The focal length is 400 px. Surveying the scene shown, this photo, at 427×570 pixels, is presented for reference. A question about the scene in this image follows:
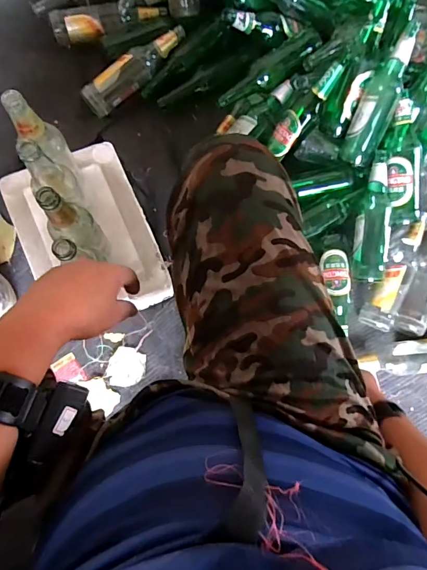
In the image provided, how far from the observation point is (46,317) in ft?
1.16

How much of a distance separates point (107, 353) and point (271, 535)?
65.5cm

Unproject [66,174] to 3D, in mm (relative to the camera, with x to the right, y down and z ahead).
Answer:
(-228, -172, 625)

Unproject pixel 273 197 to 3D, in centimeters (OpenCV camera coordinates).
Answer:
(6.8, -9.9, 45.7)

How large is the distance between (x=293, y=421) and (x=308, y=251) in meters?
0.19

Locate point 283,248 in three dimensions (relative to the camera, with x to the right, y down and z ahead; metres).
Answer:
(0.075, -0.039, 0.433)

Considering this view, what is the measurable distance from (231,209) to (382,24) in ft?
1.91

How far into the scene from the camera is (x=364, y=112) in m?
0.78

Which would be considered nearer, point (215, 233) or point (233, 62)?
point (215, 233)

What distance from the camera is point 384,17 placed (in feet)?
2.46

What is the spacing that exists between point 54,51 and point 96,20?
4.92 inches

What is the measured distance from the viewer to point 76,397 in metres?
0.37

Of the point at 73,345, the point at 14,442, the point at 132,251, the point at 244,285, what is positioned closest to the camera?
the point at 14,442

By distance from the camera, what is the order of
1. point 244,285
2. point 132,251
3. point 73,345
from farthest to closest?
1. point 73,345
2. point 132,251
3. point 244,285

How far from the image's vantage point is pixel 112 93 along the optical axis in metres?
0.90

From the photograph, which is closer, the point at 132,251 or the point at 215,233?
the point at 215,233

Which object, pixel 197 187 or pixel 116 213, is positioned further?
pixel 116 213

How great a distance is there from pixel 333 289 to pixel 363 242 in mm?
115

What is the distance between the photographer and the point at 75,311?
1.234 ft

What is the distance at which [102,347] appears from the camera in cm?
84.8

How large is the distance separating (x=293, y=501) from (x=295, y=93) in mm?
784

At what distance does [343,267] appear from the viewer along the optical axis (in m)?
0.85

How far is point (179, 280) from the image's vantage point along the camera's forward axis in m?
0.51
